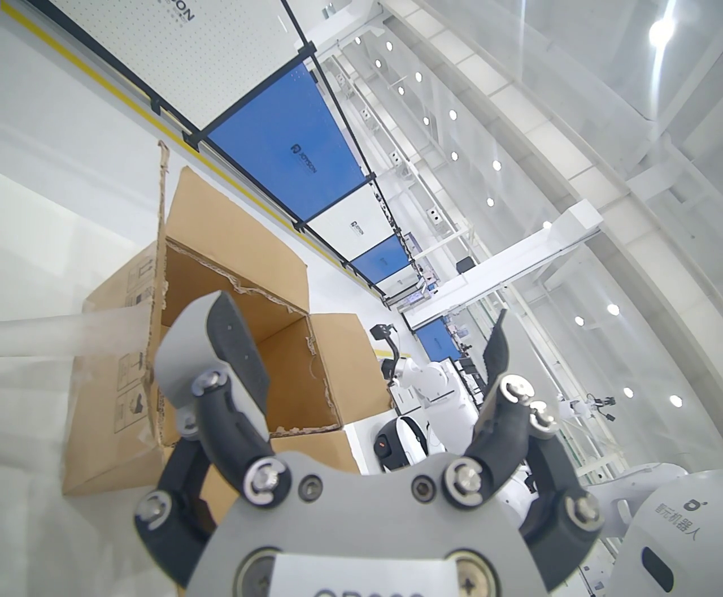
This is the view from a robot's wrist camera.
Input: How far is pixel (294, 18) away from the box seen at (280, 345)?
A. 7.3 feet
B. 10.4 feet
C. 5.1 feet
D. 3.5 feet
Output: A
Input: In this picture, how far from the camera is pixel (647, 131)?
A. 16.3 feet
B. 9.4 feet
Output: A
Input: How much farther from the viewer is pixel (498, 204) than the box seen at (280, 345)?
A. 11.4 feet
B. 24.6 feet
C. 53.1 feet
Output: B
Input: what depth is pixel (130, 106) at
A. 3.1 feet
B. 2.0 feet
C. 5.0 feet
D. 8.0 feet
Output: C
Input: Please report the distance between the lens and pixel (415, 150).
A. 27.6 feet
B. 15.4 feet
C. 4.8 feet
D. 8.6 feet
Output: A
